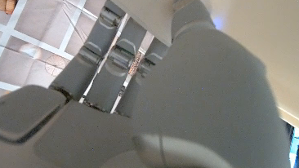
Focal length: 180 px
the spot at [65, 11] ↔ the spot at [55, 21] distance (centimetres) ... 4
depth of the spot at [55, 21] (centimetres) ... 54
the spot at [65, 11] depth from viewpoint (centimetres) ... 55
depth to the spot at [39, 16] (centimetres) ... 51
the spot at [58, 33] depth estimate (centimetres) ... 55
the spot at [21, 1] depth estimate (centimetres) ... 47
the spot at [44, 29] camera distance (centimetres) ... 52
